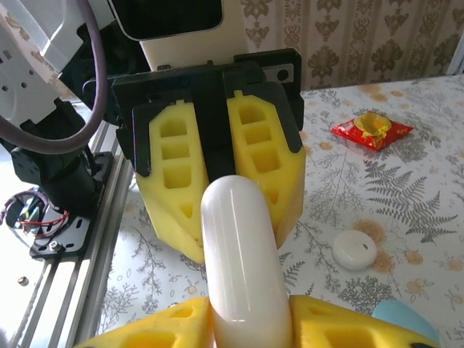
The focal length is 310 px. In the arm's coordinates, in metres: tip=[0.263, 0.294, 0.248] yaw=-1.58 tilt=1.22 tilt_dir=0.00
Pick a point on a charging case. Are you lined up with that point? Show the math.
Charging case: pixel (241, 281)
Going straight down, the gripper lands at: (251, 311)
Error right in the image ≈ -0.002 m
Error up in the image ≈ 0.001 m
Image right, in the arm's axes = (cos(yaw), sin(yaw)) = (cos(-1.58), sin(-1.58)) = (-0.009, -1.000)
Image up, in the arm's axes = (-sin(yaw), cos(yaw)) = (1.000, -0.009)
Move = error right · image right + error up · image up = -0.002 · (-0.009, -1.000) + 0.001 · (1.000, -0.009) = (0.001, 0.002) m
New position = tip + move = (0.263, 0.294) + (0.001, 0.002) = (0.264, 0.296) m
Distance to move = √(0.001² + 0.002²) = 0.002 m
Lined up (within 0.02 m)? 0.002 < 0.02, so yes
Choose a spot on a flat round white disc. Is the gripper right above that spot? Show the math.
Flat round white disc: pixel (354, 249)
Going straight down, the gripper lands at: (251, 311)
Error right in the image ≈ 0.112 m
Error up in the image ≈ 0.158 m
Image right, in the arm's axes = (cos(yaw), sin(yaw)) = (cos(-1.58), sin(-1.58)) = (-0.009, -1.000)
Image up, in the arm's axes = (-sin(yaw), cos(yaw)) = (1.000, -0.009)
Move = error right · image right + error up · image up = 0.112 · (-0.009, -1.000) + 0.158 · (1.000, -0.009) = (0.157, -0.113) m
New position = tip + move = (0.263, 0.294) + (0.157, -0.113) = (0.420, 0.181) m
Distance to move = √(0.157² + (-0.113)²) = 0.193 m
Lined up (within 0.02 m)? 0.193 ≥ 0.02, so no
